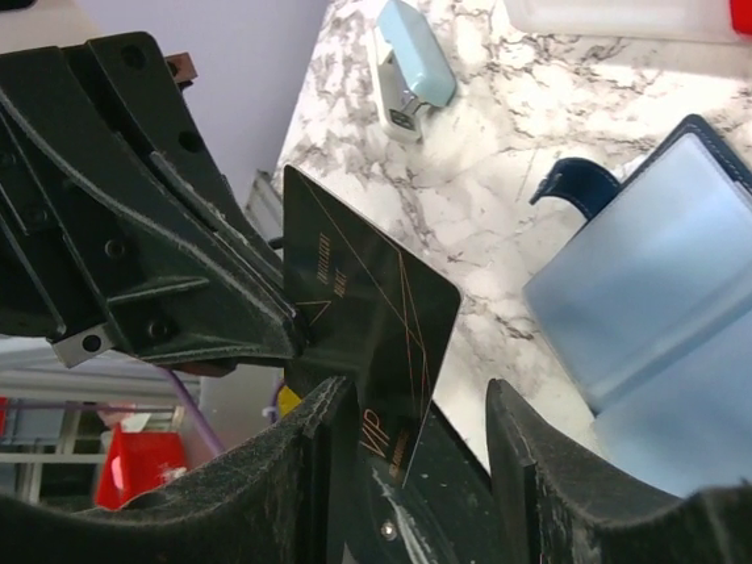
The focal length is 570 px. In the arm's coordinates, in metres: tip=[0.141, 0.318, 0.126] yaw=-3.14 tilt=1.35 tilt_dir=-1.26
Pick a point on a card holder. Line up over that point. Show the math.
Card holder: at (751, 381)
Going straight down, the gripper lands at: (419, 391)
Error right in the picture ≈ 0.039 m
Error up in the picture ≈ 0.008 m
Picture right, in the arm's axes = (cos(yaw), sin(yaw)) = (cos(-3.14), sin(-3.14)) = (-1.000, -0.002)
Picture up, in the arm's axes = (-sin(yaw), cos(yaw)) = (0.002, -1.000)
Move = error right * picture right + error up * picture up = 0.039 * (-1.000, -0.002) + 0.008 * (0.002, -1.000) = (-0.039, -0.008) m
Goal = tip + move = (0.141, 0.318) + (-0.039, -0.008) = (0.102, 0.310) m
Distance to move = sqrt((-0.039)^2 + (-0.008)^2) = 0.040 m
Lined up before the move (within 0.02 m)? 0.040 >= 0.02, so no
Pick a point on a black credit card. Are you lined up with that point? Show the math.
Black credit card: at (376, 301)
Going straight down, the gripper lands at: (419, 391)
Error right in the picture ≈ 0.013 m, after correcting for the viewing angle (in raw pixels, the point is left of the landing spot)
Error up in the picture ≈ 0.016 m
Picture right, in the arm's axes = (cos(yaw), sin(yaw)) = (cos(-3.14), sin(-3.14)) = (-1.000, -0.002)
Picture up, in the arm's axes = (-sin(yaw), cos(yaw)) = (0.002, -1.000)
Move = error right * picture right + error up * picture up = 0.013 * (-1.000, -0.002) + 0.016 * (0.002, -1.000) = (-0.013, -0.016) m
Goal = tip + move = (0.141, 0.318) + (-0.013, -0.016) = (0.128, 0.302) m
Distance to move = sqrt((-0.013)^2 + (-0.016)^2) = 0.021 m
Lined up (within 0.02 m)? 0.021 >= 0.02, so no
